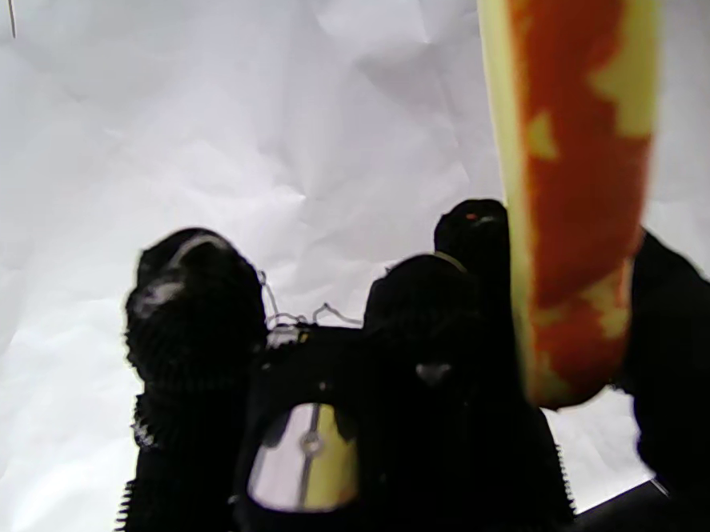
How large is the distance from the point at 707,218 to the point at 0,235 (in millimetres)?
992

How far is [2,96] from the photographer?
0.563m

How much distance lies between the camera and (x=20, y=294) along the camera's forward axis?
596 millimetres

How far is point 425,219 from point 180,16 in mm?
431

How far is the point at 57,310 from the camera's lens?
24.13 inches

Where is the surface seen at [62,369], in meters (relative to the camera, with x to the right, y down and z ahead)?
(-0.393, 0.140, 0.630)

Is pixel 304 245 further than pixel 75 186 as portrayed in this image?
Yes

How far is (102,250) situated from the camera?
618mm

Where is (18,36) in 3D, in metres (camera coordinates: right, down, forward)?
(-0.395, -0.271, 0.557)

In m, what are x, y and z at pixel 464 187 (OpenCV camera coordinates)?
(0.173, -0.122, 0.670)

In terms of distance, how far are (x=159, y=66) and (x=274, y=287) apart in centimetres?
34.4

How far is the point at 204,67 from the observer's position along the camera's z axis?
2.047ft

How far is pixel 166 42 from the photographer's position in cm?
60.2

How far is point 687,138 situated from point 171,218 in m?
0.778

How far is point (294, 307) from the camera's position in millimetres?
725

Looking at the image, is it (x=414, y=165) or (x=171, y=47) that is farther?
(x=414, y=165)

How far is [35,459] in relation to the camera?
638 mm

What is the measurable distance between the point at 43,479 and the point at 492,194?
2.512 ft

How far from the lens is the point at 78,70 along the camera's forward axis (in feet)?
1.894

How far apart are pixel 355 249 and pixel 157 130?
31.9 cm

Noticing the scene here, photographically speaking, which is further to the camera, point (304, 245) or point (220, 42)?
point (304, 245)
